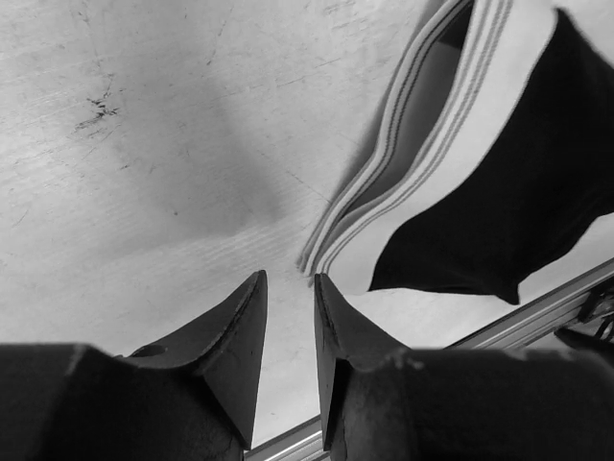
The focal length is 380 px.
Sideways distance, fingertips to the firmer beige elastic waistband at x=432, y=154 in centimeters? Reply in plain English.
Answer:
The arm's lateral step to align the jaws with the firmer beige elastic waistband at x=432, y=154 is 5.5cm to the right.
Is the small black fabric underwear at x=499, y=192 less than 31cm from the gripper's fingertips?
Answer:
yes
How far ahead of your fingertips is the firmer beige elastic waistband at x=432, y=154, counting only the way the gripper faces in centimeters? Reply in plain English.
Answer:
The forward distance from the fingertips along the approach axis to the firmer beige elastic waistband at x=432, y=154 is 4.0cm.
